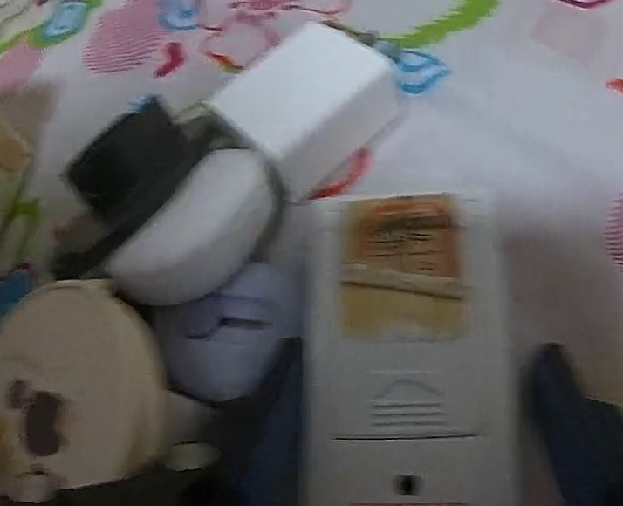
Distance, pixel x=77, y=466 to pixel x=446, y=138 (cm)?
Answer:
They're about 13.4 centimetres apart.
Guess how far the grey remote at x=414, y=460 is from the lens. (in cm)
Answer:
About 9.9 centimetres from the camera.
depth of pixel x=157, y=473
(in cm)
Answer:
8.1 centimetres.
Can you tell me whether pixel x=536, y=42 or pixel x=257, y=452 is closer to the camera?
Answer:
Pixel x=257, y=452 is nearer the lens.
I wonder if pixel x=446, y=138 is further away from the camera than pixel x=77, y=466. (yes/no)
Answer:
Yes
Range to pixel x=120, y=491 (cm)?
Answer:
Somewhere near 7.8 centimetres.
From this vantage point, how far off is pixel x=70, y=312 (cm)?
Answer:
Roughly 11.8 centimetres.
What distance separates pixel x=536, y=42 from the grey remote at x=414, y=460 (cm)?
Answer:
They're about 14.7 centimetres apart.
